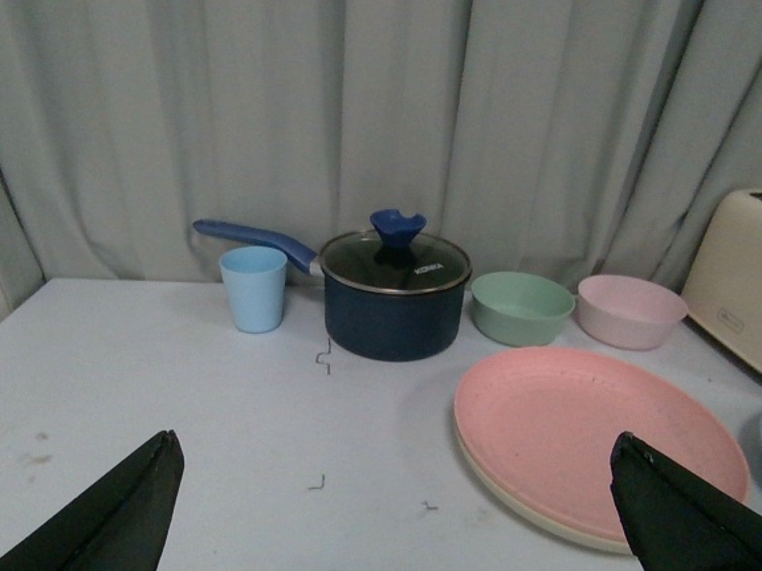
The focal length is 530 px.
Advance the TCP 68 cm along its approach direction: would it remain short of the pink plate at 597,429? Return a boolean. false
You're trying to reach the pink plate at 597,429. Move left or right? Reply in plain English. The side of the gripper that the pink plate at 597,429 is on is the right.
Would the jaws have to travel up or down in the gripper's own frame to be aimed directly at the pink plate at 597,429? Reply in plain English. In the gripper's own frame, the vertical direction toward the pink plate at 597,429 is down.
